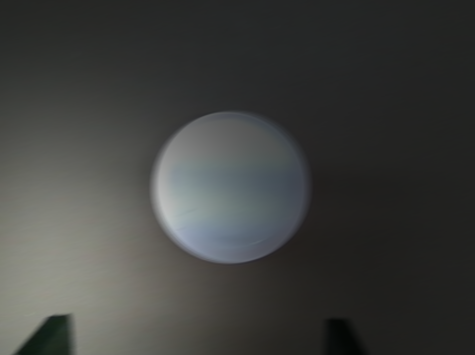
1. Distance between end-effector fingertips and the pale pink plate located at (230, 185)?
Approximately 37.1 centimetres
